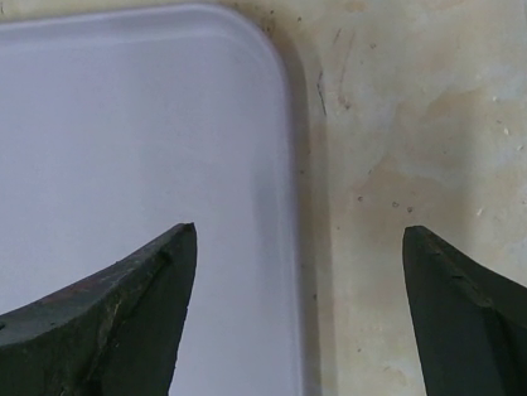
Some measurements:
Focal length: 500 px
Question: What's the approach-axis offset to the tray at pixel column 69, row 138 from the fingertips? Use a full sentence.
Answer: Moving straight along its axis, the tool tip reaches the level of the tray at pixel column 69, row 138 after 2.4 in.

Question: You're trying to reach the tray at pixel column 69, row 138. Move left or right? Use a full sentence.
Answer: Relative to my fingers, the tray at pixel column 69, row 138 is on my left.

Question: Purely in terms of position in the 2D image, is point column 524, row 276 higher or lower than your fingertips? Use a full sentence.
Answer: Point column 524, row 276 is lower in the 2D image.

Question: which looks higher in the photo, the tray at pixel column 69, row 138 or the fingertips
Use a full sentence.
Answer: The tray at pixel column 69, row 138 is higher in the photo.

